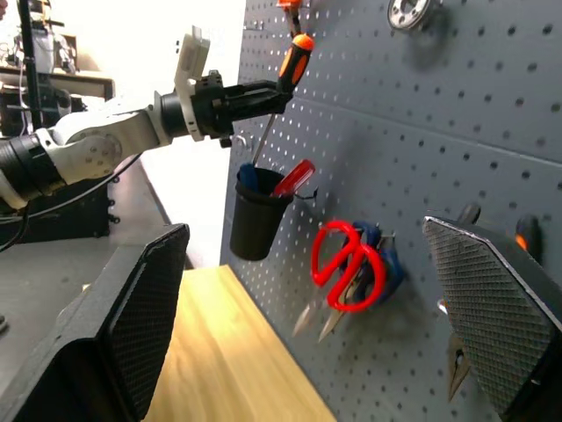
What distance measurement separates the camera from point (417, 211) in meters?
0.345

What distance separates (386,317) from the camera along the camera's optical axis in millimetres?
392

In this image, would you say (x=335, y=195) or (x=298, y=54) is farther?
(x=335, y=195)

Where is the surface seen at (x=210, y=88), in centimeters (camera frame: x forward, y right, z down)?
(35.7, -6.9, -12.7)

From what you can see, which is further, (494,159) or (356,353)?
(356,353)

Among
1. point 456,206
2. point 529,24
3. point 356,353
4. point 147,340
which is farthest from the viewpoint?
point 356,353

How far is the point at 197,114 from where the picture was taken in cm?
35.9

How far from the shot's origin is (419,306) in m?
0.349

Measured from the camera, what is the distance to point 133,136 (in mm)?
358

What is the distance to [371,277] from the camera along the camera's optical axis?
36.5cm

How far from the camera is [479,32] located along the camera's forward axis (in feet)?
0.919

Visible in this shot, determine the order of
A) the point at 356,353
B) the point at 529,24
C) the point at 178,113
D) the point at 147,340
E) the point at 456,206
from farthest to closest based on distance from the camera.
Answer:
the point at 356,353 → the point at 178,113 → the point at 456,206 → the point at 529,24 → the point at 147,340

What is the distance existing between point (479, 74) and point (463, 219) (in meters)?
0.121

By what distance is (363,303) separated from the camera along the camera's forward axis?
35.0 centimetres

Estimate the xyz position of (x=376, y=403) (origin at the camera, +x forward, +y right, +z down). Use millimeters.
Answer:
(422, 123, 238)

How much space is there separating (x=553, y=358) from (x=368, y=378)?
424mm

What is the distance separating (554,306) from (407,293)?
1.040 feet

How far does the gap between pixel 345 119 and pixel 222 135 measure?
155 mm

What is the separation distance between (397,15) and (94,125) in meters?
0.309

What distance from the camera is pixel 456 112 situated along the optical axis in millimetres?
302

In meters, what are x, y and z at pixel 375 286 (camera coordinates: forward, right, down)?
(0.348, 0.100, 0.076)

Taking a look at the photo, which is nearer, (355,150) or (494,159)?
(494,159)

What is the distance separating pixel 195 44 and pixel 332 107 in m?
0.199
